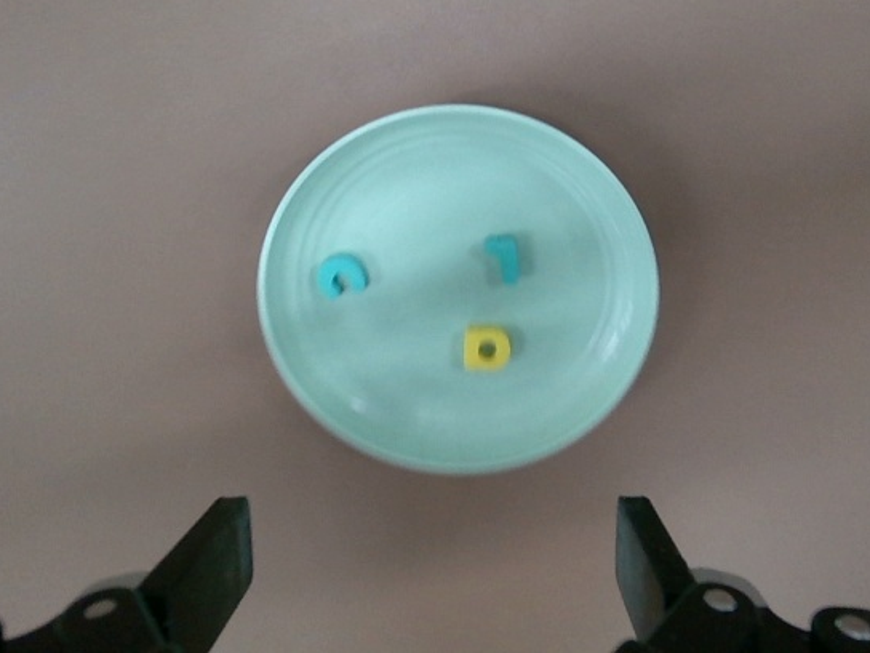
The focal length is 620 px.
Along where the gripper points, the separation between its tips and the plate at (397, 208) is 15.2 cm.
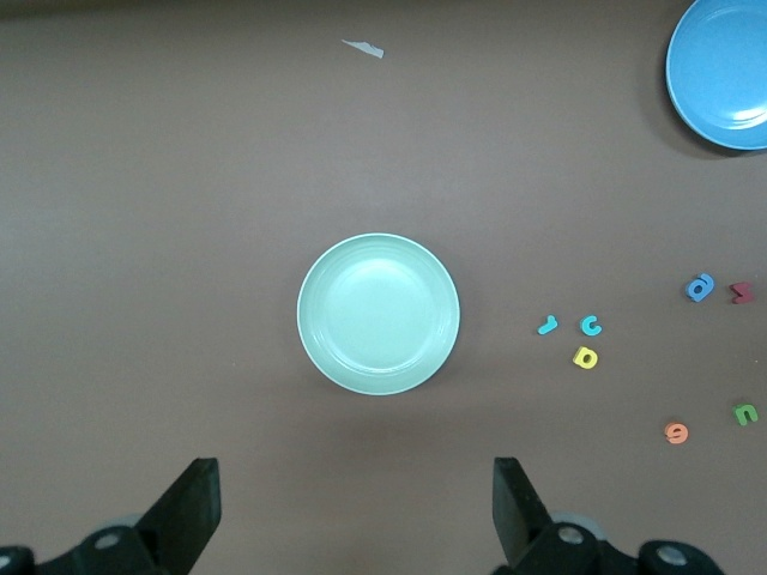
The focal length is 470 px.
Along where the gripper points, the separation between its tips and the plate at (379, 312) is 41.9 cm.
